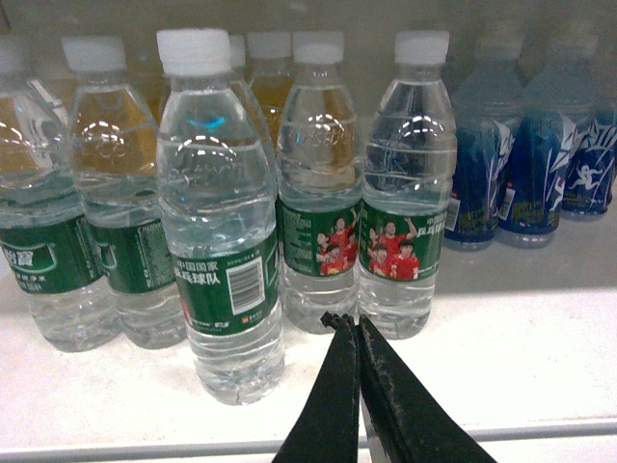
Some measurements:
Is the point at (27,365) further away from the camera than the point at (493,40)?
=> No.
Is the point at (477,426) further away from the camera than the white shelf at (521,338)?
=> No.
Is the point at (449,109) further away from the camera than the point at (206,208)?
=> Yes.
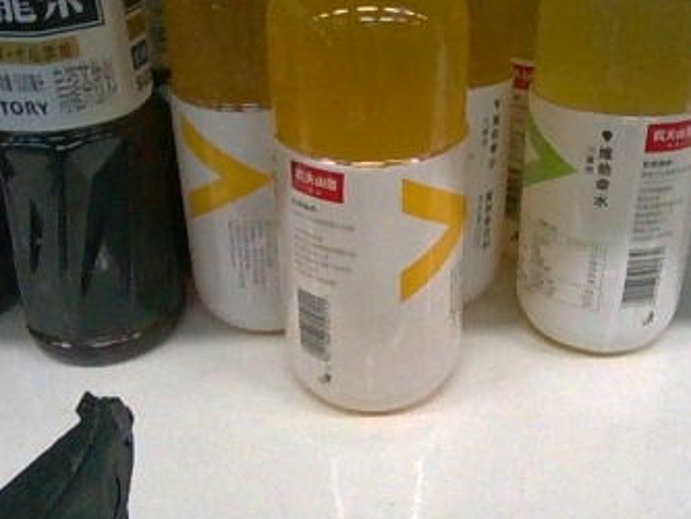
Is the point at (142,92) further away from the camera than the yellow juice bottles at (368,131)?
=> Yes.
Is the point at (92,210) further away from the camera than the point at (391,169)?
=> Yes.
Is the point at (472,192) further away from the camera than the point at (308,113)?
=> Yes.
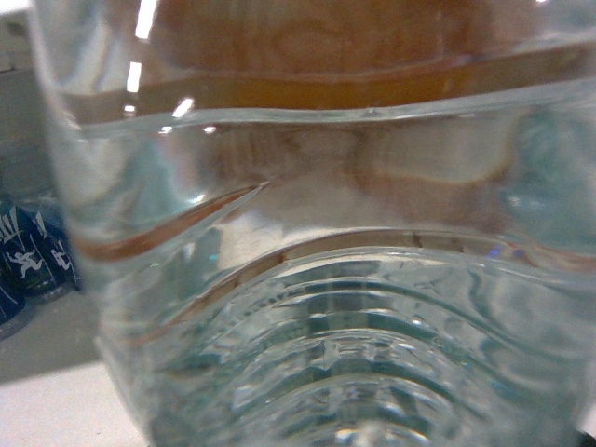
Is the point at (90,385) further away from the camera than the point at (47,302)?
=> No.
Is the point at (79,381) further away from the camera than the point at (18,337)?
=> No.
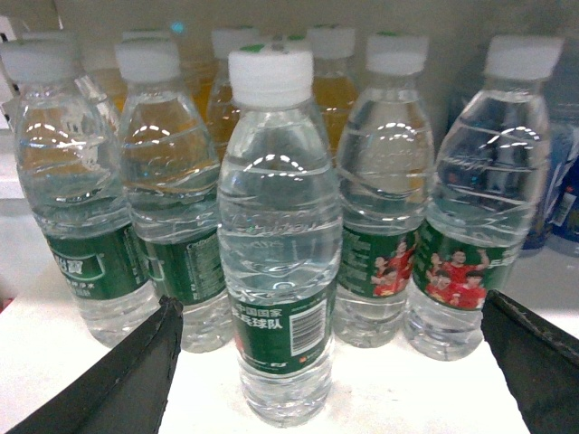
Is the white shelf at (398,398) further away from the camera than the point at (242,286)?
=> Yes.
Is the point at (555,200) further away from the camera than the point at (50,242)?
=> Yes.
